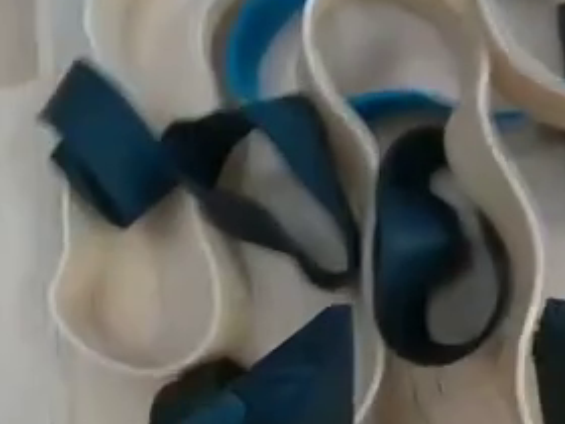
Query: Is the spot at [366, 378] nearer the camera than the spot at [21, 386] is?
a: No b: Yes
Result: b
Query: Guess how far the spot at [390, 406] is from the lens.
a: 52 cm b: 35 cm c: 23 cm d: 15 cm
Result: d
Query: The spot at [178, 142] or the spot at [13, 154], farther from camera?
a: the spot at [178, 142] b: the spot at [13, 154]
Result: b
